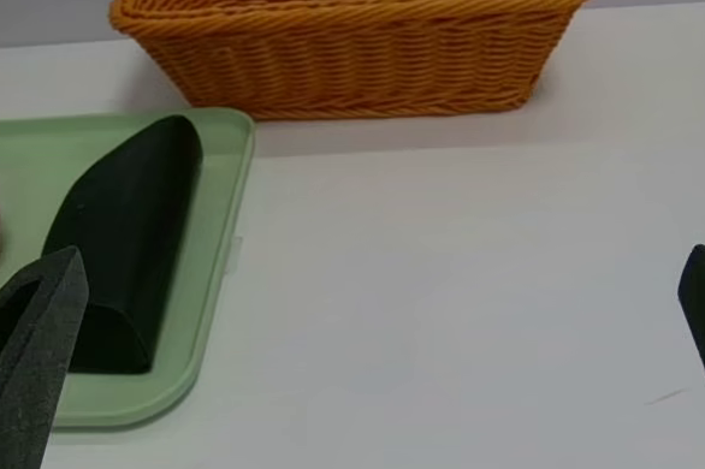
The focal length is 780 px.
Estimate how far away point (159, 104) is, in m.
0.557
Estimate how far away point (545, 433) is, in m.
0.305
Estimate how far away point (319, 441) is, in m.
0.314
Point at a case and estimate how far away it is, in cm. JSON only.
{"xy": [128, 235], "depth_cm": 36.9}
